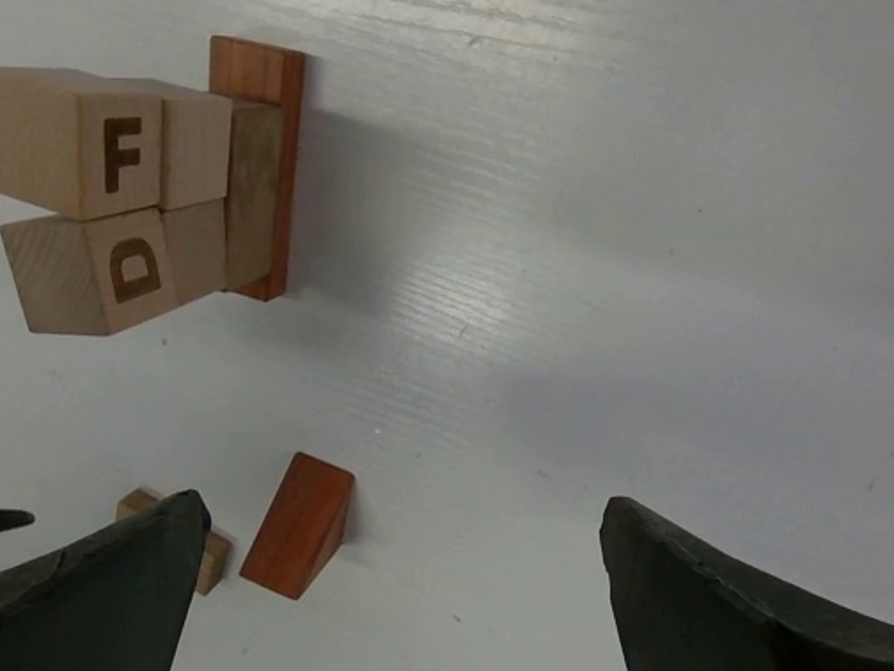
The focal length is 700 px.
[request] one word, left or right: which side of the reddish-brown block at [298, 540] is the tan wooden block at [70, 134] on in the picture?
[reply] Left
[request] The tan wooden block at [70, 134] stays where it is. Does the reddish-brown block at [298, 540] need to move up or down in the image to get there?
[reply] Up
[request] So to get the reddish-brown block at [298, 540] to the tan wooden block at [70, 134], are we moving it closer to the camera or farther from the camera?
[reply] Closer
